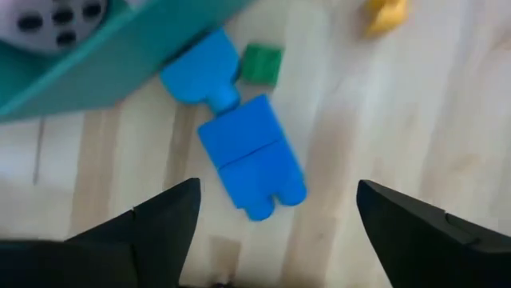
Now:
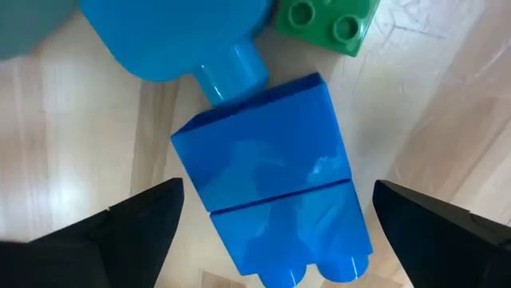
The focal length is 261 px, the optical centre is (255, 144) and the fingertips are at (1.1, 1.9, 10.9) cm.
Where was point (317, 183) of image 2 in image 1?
[268, 142]
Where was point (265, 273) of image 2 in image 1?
[250, 206]
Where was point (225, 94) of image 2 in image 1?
[220, 106]
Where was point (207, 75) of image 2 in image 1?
[212, 98]
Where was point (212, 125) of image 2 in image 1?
[218, 119]
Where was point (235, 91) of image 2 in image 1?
[225, 104]
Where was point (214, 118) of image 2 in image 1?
[218, 116]
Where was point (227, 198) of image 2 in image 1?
[226, 157]
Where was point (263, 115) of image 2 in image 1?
[239, 111]
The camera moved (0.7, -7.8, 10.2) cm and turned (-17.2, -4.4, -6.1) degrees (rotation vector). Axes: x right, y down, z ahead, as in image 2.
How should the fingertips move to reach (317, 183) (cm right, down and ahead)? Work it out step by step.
Match in image 1: (268, 142)
Lens distortion: small
With the camera's turn undone = (268, 142) rotated by (17.2, 4.4, 6.1) degrees = (294, 63)
Shift in y = 63 - 183 = -120 px
Pixels from centre = 63 - 144 = -81 px
Depth = (focal length * move down - pixels from centre * move ahead) / shift = (261 * (-7.8) - (-81) * 10.2) / (-120) = (-2035.8 - (-826.2)) / (-120) = -1209.6 / (-120) = 10.1 cm
Right of the camera = (x - centre x) * depth / focal length = (317 - 255) * 10.1 / 261 = 2.4 cm
Down from the camera = (y - centre y) * depth / focal length = (183 - 144) * 10.1 / 261 = 1.5 cm
Offset = (right, down, depth) - fingertips = (2.4, 1.5, 10.1) - (1.1, 1.9, 10.9) = (1.3, -0.4, -0.8) cm
Is that point where the fingertips would close? yes
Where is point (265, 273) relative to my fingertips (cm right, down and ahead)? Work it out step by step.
Match in image 1: (250, 206)
Lens distortion: small
With the camera's turn undone = (250, 206) rotated by (17.2, 4.4, 6.1) degrees = (268, 127)
Shift in y = 127 - 273 = -146 px
Pixels from centre = 127 - 144 = -17 px
Depth = (focal length * move down - pixels from centre * move ahead) / shift = (261 * (-7.8) - (-17) * 10.2) / (-146) = (-2035.8 - (-173.4)) / (-146) = -1862.4 / (-146) = 12.8 cm
Right of the camera = (x - centre x) * depth / focal length = (265 - 255) * 12.8 / 261 = 0.5 cm
Down from the camera = (y - centre y) * depth / focal length = (273 - 144) * 12.8 / 261 = 6.3 cm
Offset = (right, down, depth) - fingertips = (0.5, 6.3, 12.8) - (1.1, 1.9, 10.9) = (-0.6, 4.4, 1.9) cm
Is that point where the fingertips would close? no
